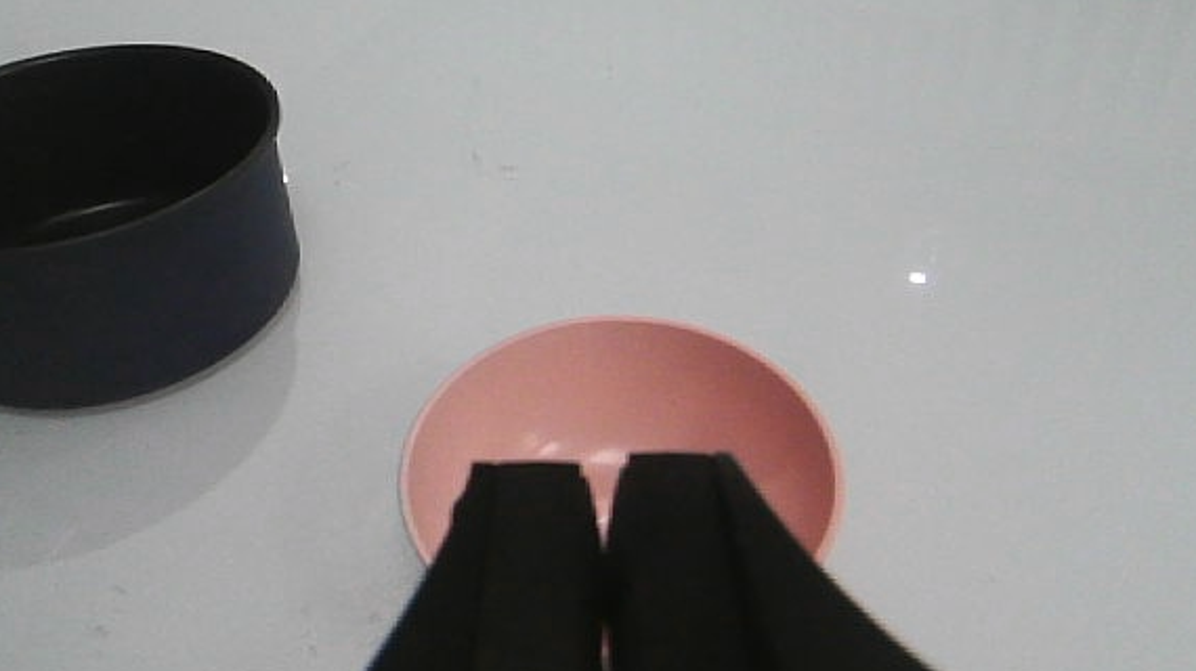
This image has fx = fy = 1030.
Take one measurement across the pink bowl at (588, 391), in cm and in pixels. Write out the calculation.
Actual size: about 13.3 cm
Edge pixels: (407, 440), (829, 435)
Apparent size = sqrt((829 - 407)^2 + (440 - 435)^2) = 422 px
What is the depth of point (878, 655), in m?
0.078
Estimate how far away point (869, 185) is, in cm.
54.1
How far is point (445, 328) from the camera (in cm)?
45.3
